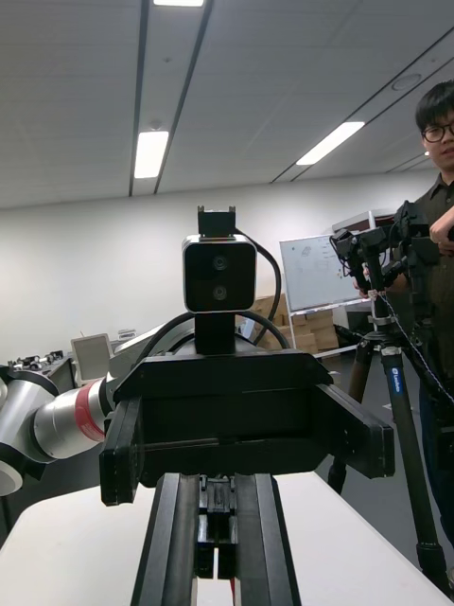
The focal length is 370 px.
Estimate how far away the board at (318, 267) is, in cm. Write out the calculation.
Real span ≈ 90.2 cm
Edges: (313, 237), (325, 305)
Span in pixels = √((325 - 313)² + (305 - 237)²) = 69 px
Depth = focal length × real span / span in pixels = 370 × 90.2 / 69 = 483.7 cm
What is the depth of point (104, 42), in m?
2.31
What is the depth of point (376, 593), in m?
0.54
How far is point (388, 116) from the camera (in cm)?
400.6
